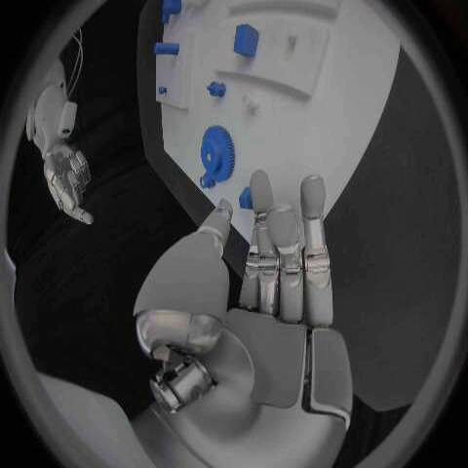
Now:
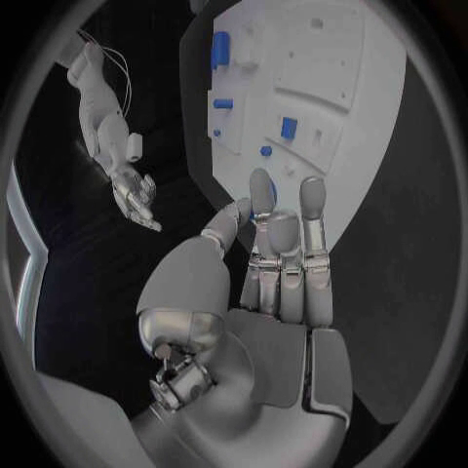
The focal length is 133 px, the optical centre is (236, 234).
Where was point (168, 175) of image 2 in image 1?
[128, 165]
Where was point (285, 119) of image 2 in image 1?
[239, 27]
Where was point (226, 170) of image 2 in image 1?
[176, 137]
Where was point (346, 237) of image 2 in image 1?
[345, 198]
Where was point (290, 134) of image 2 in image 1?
[247, 49]
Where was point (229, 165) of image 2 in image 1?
[179, 129]
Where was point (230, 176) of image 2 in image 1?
[181, 144]
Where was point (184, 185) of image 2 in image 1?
[145, 173]
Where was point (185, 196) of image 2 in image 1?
[146, 185]
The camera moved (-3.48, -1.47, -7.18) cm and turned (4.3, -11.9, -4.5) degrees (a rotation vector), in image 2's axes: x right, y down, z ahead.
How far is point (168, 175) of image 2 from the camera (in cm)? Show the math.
Same point in image 1: (128, 165)
Lens distortion: too large to triangulate
Estimated depth: about 112.0 cm
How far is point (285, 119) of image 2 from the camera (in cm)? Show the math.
Same point in image 1: (239, 27)
Lens distortion: too large to triangulate
Estimated depth: about 13.4 cm
